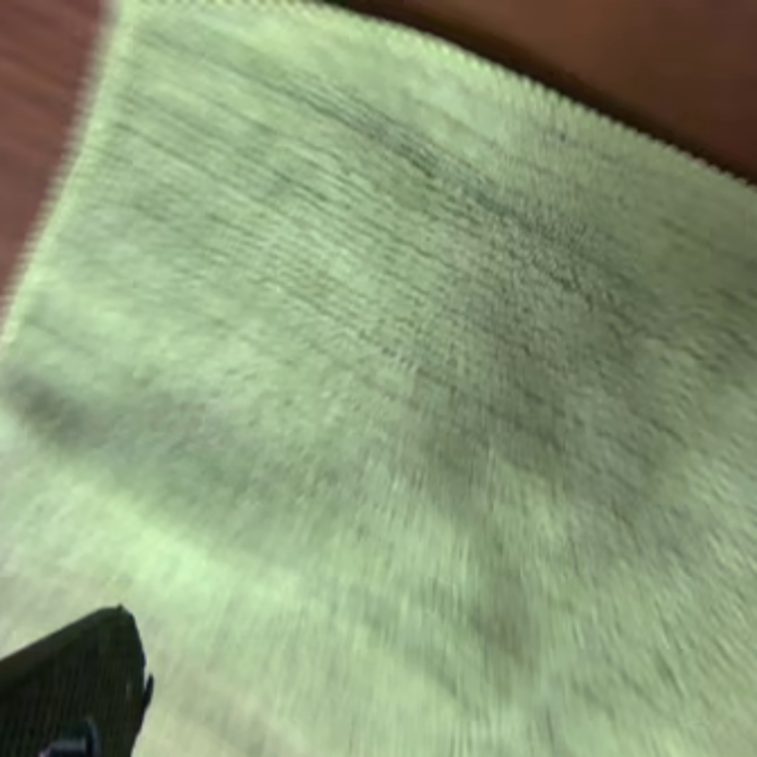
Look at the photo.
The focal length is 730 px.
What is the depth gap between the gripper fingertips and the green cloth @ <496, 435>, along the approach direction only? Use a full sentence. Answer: The remaining forward travel before the fingers are even with the green cloth @ <496, 435> is 0.078 m.
